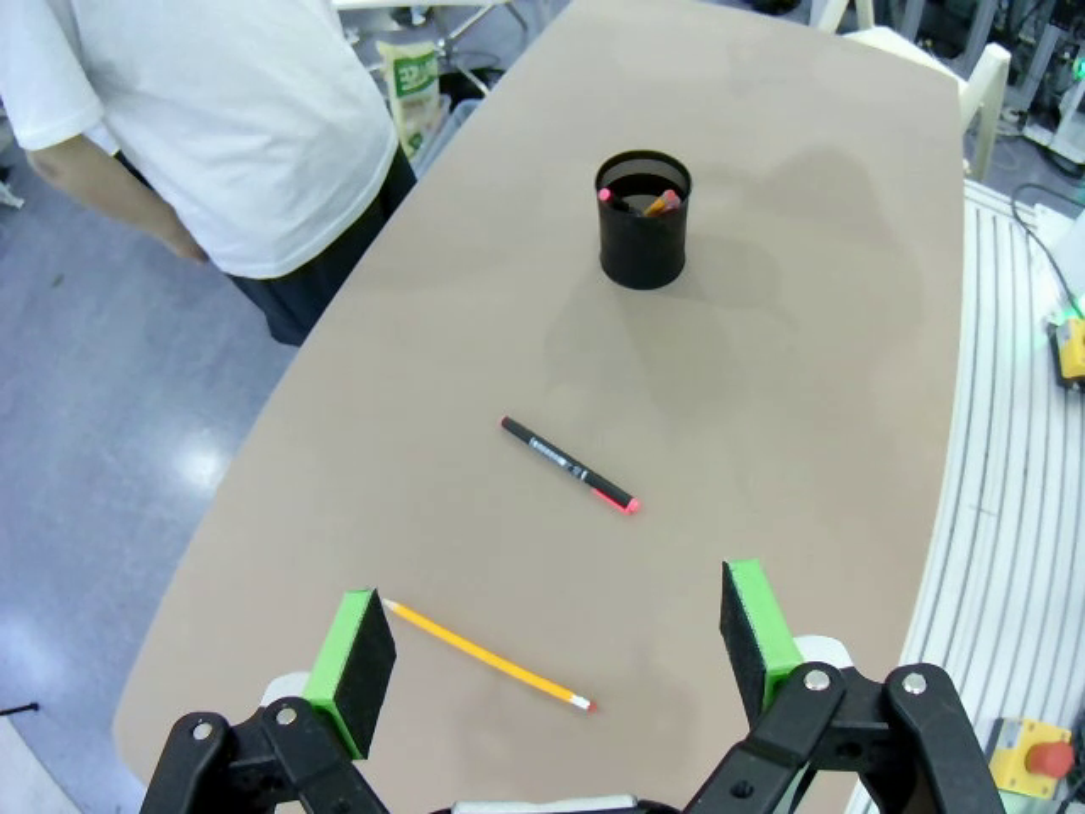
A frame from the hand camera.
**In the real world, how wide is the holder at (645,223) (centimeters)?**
roughly 7.4cm

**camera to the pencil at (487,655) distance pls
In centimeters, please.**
roughly 43.6cm

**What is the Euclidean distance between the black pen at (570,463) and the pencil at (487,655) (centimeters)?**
roughly 16.4cm

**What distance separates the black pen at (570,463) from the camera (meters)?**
roughly 0.489m

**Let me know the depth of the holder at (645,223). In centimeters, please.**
roughly 48.1cm

